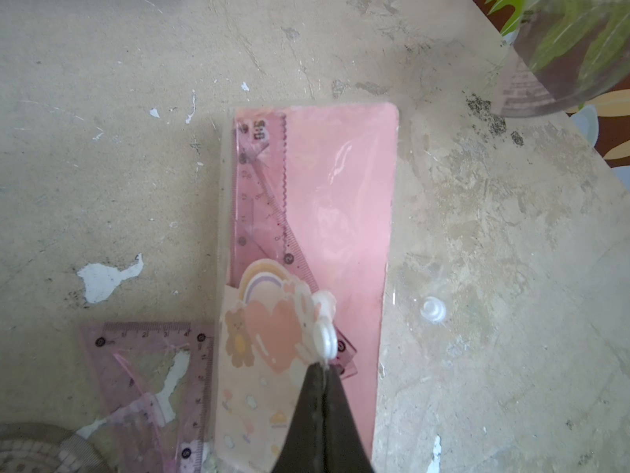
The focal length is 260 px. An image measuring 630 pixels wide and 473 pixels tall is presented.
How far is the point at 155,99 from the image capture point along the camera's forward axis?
0.19 metres

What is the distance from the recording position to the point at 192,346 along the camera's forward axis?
15.0 centimetres

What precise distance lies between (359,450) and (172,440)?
11.9cm

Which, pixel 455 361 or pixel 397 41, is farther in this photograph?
pixel 397 41

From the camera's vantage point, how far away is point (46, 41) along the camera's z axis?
0.19 metres

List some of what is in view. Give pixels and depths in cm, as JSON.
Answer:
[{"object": "round protractor", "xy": [10, 450], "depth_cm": 12.0}, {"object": "pink set square", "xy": [144, 332], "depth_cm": 14.6}, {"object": "white snap button", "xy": [327, 332], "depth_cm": 9.1}, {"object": "pink straight ruler", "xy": [264, 184], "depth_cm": 11.7}]

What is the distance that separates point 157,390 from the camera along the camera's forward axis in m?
0.14

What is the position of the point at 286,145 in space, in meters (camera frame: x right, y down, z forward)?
(-0.013, -0.037, 0.115)

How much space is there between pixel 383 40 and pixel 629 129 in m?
0.39

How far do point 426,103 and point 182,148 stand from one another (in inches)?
9.54

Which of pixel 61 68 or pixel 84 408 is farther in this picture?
pixel 61 68

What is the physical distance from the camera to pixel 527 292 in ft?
0.75

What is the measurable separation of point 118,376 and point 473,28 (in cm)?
52.7

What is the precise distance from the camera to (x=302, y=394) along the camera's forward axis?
0.08 metres

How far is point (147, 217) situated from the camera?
6.51 inches

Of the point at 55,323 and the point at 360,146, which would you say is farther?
the point at 55,323

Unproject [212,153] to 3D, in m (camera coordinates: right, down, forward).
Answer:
(-0.073, -0.056, 0.191)

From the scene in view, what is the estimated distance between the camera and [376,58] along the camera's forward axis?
27.9 cm
